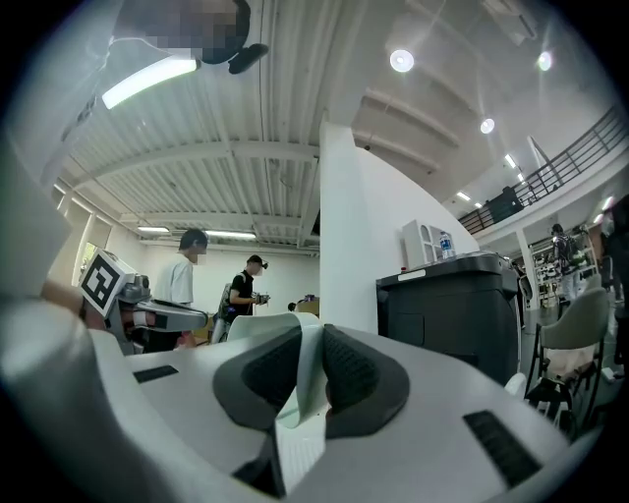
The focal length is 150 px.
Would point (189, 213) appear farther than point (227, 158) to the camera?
Yes

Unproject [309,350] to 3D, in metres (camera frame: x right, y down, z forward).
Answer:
(-0.004, 0.068, 0.093)

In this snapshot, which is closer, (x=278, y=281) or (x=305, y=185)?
(x=305, y=185)

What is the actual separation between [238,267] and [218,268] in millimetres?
580

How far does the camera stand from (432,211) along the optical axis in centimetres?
227.8

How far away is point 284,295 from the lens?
398.0 cm

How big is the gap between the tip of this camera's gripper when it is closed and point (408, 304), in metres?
0.600

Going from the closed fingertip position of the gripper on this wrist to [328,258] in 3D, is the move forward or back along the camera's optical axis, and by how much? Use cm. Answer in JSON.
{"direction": "forward", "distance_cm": 58.2}

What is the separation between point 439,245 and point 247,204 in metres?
3.096

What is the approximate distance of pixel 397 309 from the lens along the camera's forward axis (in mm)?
592

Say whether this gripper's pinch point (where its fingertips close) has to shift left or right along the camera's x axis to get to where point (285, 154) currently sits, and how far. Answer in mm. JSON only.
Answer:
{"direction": "left", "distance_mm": 323}

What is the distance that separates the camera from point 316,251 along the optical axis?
4.182 metres

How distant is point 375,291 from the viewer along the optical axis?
2.195 feet

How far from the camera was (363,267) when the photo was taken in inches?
27.37

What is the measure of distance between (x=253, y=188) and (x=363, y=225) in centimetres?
209.2

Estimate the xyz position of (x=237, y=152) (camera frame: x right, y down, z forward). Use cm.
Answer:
(-87.4, -112.1, 137.1)

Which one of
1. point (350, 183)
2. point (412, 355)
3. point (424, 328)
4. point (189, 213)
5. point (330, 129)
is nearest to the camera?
point (412, 355)

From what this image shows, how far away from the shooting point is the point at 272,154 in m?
1.455

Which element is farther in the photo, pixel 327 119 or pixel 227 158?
pixel 227 158

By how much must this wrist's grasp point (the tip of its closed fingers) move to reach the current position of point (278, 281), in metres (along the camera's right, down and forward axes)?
(-1.020, 0.766, 3.950)

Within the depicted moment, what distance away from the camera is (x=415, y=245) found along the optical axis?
1698 mm

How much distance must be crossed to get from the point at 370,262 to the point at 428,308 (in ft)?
1.118

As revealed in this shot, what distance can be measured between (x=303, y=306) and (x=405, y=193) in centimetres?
248.8

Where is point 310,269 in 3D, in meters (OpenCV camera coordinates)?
(-0.151, 0.509, 4.319)

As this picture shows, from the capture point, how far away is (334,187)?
82.3 centimetres

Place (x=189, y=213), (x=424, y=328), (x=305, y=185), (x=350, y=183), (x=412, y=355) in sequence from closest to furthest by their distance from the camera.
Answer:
(x=412, y=355) < (x=424, y=328) < (x=350, y=183) < (x=305, y=185) < (x=189, y=213)

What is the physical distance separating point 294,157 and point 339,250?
1.363 meters
